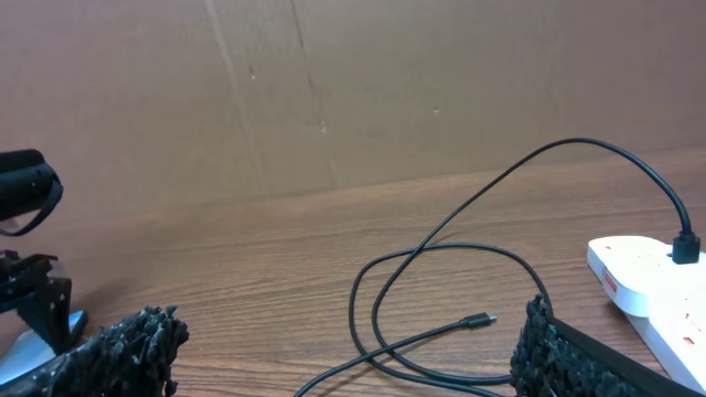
**Question:** Is the white adapter found on the right side of the jaws from the camera's view?
**Answer:** yep

**Question:** Say the depth of the white adapter. A rough figure will do. Spell it out.
**Answer:** two hundred forty-nine millimetres

